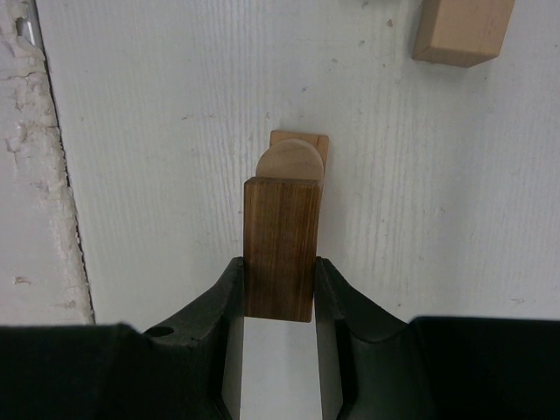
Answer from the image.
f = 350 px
<question>Estimate the left/right move needed to align the gripper with the brown block at pixel (280, 231).</question>
<answer>left by 1 mm</answer>
